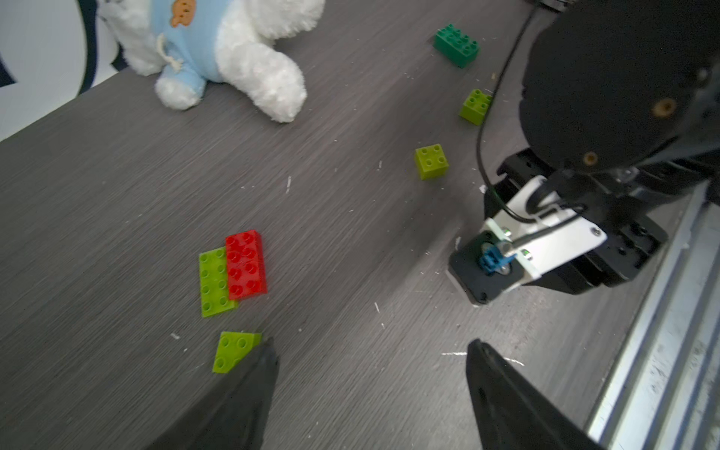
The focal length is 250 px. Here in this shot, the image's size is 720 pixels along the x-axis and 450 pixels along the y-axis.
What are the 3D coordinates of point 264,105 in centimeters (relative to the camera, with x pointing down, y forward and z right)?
(-12.2, 29.7, -12.1)

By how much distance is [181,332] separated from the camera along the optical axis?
253mm

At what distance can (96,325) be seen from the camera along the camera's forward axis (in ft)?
0.842

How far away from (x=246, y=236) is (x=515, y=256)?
24.3 centimetres

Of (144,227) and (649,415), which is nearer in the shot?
(649,415)

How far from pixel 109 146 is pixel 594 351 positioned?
0.613m

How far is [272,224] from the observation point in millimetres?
294

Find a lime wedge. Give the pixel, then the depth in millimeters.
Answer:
[233, 351], 228 millimeters

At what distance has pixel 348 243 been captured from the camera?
0.285 m

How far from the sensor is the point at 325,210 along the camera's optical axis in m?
0.299

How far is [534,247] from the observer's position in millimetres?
158

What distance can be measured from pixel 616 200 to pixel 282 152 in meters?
0.323

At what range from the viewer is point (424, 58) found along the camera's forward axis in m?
0.391

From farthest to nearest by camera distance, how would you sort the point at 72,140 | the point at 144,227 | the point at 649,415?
the point at 72,140 > the point at 144,227 > the point at 649,415

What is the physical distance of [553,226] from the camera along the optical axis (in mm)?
158

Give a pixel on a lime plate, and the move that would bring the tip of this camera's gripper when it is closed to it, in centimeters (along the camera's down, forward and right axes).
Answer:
(212,282), offset (1.3, 16.4, -16.0)

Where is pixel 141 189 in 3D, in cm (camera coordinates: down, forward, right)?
(-3.1, 31.3, -28.2)

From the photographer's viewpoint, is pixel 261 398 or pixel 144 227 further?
pixel 144 227

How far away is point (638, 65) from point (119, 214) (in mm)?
444
